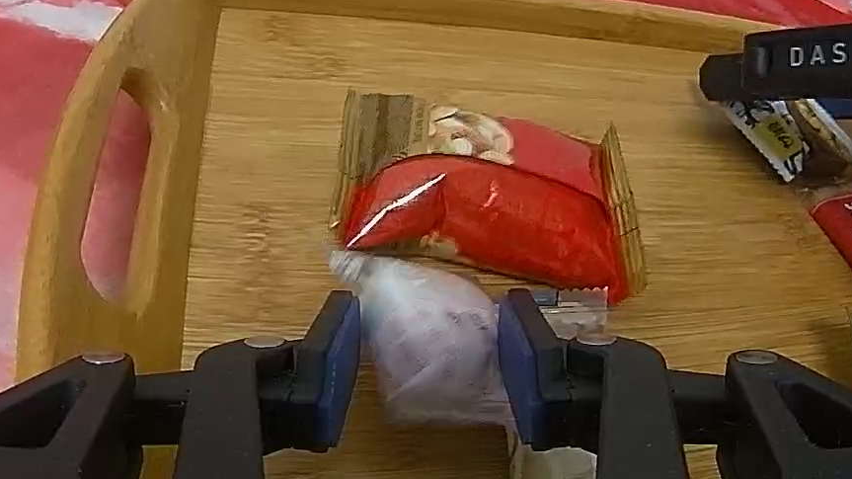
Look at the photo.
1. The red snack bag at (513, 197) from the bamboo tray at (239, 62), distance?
12.7 cm.
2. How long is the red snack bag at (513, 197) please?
8.4 cm.
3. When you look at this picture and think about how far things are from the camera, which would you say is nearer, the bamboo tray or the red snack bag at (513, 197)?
The red snack bag.
